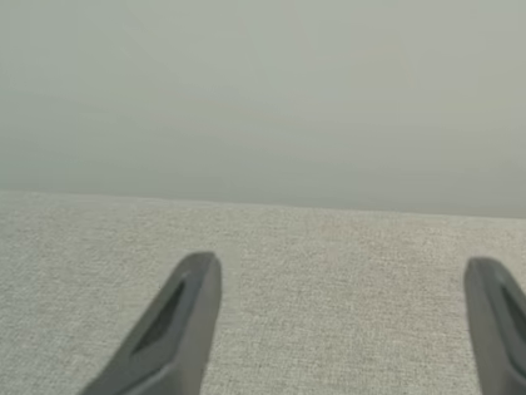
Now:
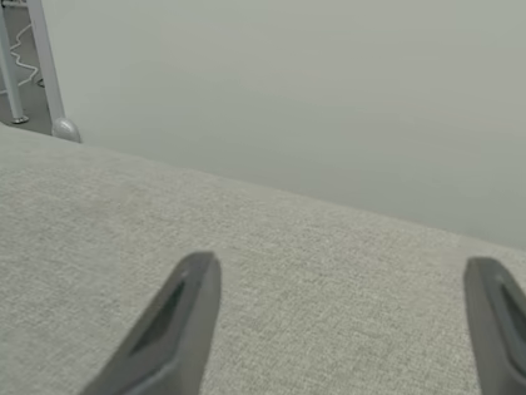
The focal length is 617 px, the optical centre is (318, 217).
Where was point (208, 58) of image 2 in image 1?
[27, 94]
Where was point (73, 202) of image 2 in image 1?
out of view
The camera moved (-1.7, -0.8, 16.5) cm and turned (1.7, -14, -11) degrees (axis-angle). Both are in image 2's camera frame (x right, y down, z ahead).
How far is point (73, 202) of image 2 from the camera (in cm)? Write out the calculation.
Match in image 1: out of view, so can't triangulate
Depth ≈ 33.1 cm
